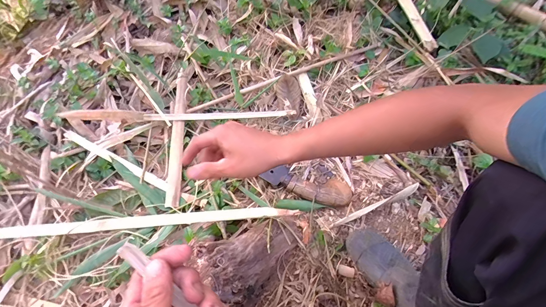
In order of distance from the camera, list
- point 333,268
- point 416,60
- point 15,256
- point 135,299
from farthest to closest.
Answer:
1. point 416,60
2. point 15,256
3. point 333,268
4. point 135,299

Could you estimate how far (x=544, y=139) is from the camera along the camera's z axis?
22.3 centimetres

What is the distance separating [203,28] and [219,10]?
0.304 feet

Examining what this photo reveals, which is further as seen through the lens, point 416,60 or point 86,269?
point 416,60

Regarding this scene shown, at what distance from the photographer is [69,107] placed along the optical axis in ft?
2.633

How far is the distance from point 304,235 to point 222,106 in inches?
17.79

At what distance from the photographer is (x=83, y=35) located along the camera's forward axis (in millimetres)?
1002

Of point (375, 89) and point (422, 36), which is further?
point (422, 36)

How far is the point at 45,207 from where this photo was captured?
68.4cm

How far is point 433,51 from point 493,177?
765 mm

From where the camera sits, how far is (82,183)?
748mm

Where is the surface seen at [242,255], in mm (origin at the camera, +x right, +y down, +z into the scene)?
(-53, 178, 490)

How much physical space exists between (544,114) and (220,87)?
31.21 inches

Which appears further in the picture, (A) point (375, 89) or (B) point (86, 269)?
(A) point (375, 89)

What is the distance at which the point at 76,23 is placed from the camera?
1082 mm

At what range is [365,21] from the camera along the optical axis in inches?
35.52

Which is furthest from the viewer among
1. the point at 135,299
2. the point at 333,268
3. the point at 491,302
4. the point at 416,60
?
the point at 416,60

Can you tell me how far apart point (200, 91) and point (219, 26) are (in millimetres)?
287

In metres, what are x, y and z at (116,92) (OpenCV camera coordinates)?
(-0.504, -0.197, 0.909)

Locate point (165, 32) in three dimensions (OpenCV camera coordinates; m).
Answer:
(-0.372, -0.420, 0.976)

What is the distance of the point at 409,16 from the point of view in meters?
0.968

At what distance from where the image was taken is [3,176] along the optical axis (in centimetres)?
72.9

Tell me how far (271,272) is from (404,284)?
0.852 ft
